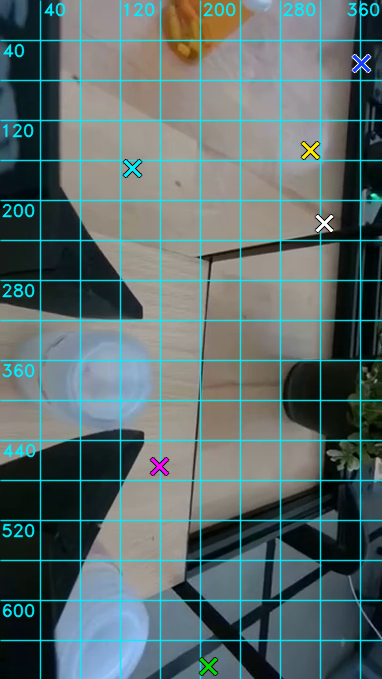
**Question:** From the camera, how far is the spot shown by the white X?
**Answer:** About 365 mm from the camera.

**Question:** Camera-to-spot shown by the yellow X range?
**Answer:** Around 344 mm.

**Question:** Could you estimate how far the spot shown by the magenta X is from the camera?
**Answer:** Its depth is about 191 mm.

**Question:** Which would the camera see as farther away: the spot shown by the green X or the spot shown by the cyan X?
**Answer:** It's the spot shown by the green X.

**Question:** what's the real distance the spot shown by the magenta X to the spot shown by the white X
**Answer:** Straight line: 307 mm.

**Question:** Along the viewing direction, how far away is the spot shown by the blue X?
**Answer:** Estimated at 374 mm.

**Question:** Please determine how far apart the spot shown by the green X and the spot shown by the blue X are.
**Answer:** Approximately 2054 mm.

